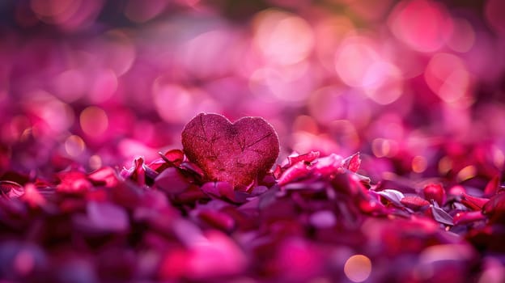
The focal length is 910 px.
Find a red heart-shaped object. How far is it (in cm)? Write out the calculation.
Pixel: (231, 147)
Edges: (182, 138), (277, 155)
Size in the image = √((277 - 182)² + (155 - 138)²) = 97 px
Actual size ≈ 4.2 cm
Distance from the camera = focal length × actual size / size in the image = 910 × 4.2 / 97 = 39.4 cm
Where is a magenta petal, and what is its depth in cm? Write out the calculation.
Pixel: (107, 217)
Edges: (86, 209), (129, 225)
Size in the image = √((129 - 86)² + (225 - 209)²) = 46 px
Actual size ≈ 1.7 cm
Distance from the camera = focal length × actual size / size in the image = 910 × 1.7 / 46 = 33.6 cm
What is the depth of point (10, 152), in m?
0.517
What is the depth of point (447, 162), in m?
0.498
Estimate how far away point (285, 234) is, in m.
0.354
